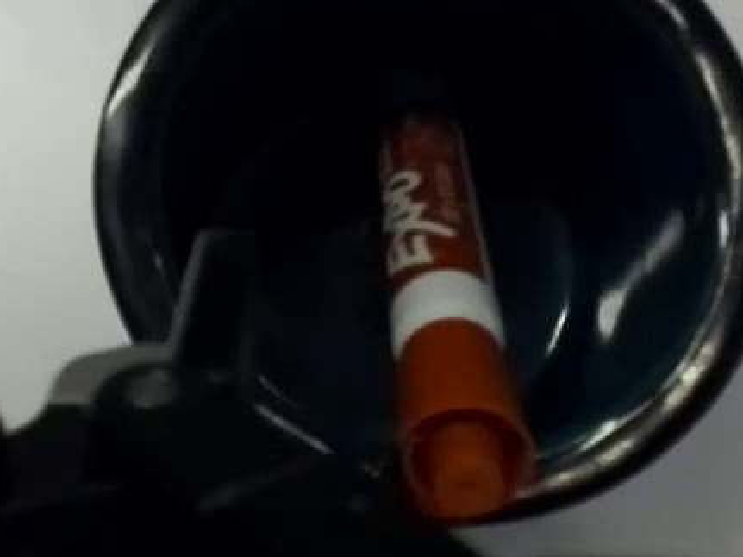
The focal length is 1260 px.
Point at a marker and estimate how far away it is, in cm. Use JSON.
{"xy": [459, 419], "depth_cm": 16.5}
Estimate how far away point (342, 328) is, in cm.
26.5
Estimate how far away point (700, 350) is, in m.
0.188
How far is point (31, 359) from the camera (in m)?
0.271
